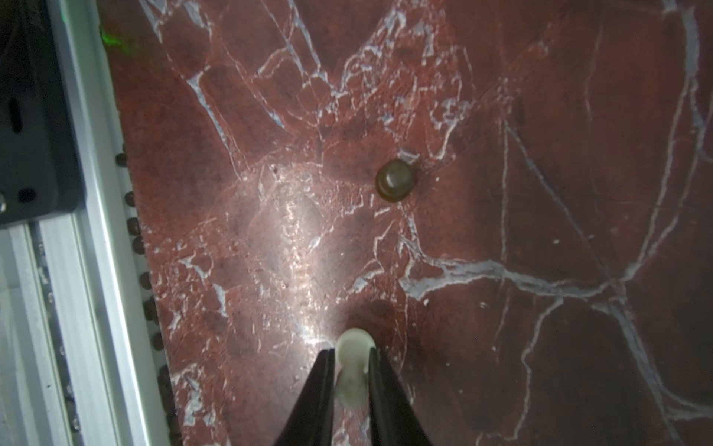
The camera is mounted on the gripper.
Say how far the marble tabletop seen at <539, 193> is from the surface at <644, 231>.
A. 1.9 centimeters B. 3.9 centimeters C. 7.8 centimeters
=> B
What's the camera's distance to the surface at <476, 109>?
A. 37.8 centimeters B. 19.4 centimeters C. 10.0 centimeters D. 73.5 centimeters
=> C
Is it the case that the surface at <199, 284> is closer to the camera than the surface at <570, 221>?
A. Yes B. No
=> B
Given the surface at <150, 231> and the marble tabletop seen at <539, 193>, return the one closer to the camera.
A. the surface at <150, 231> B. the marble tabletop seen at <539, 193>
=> B
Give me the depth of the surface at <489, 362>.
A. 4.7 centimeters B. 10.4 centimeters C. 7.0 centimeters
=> B
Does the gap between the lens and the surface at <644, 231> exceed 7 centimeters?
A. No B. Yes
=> B
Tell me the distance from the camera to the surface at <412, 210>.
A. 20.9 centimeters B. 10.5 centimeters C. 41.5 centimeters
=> B
